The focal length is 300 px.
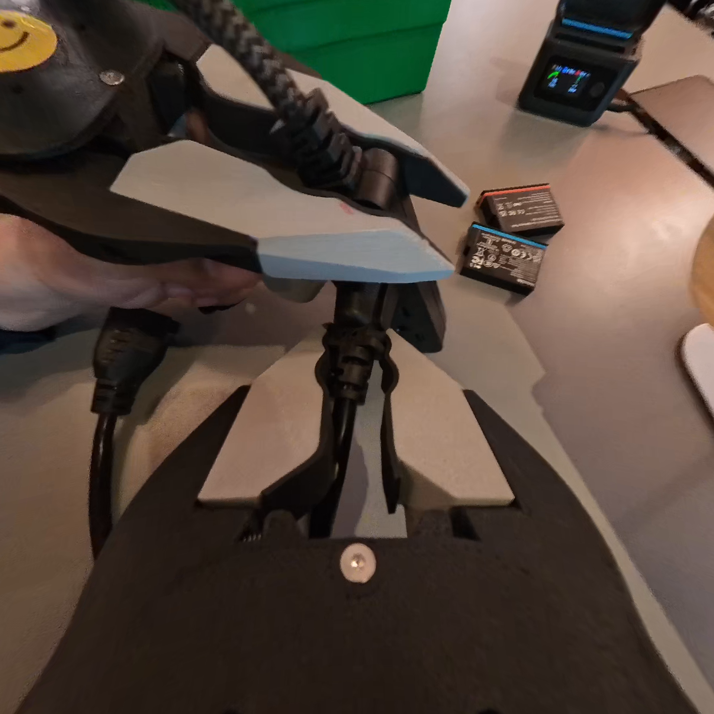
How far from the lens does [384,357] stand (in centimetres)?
12.1

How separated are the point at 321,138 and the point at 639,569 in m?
0.247

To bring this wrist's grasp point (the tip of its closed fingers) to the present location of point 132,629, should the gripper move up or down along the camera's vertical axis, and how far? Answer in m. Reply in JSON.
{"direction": "down", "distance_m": 0.052}

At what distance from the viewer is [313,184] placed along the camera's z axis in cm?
9.6

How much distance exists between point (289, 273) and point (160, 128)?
0.229ft

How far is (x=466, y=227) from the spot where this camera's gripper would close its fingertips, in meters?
0.151

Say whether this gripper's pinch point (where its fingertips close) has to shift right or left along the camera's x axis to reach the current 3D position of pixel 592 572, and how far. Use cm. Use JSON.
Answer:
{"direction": "right", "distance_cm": 4.2}

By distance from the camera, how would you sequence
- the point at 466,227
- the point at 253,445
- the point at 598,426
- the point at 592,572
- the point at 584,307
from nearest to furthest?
the point at 592,572 → the point at 253,445 → the point at 598,426 → the point at 584,307 → the point at 466,227

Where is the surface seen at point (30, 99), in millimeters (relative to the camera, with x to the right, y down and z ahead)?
(-86, -68, 79)

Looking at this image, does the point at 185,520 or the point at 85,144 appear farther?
the point at 85,144

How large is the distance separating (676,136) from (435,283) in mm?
336

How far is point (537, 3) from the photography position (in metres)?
0.360

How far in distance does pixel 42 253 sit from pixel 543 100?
0.389 metres

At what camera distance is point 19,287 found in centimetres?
14.1

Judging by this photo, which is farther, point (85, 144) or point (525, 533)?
point (85, 144)

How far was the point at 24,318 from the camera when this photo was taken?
0.164 m

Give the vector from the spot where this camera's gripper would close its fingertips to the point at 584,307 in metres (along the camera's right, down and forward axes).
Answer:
(0.163, -0.022, 0.061)

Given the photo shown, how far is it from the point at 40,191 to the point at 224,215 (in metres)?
0.044

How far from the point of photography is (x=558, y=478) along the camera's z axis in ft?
0.223

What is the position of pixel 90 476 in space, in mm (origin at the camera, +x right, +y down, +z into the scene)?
(-143, 64, 160)

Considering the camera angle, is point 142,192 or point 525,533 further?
point 142,192

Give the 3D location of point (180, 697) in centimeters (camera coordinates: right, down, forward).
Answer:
(-2.2, 4.2, 3.7)

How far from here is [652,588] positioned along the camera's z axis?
0.510 feet

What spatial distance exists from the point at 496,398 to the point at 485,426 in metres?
0.121

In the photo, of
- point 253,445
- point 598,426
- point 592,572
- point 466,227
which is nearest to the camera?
point 592,572

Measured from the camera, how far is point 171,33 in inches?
3.95

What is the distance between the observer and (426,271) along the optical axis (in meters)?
0.098
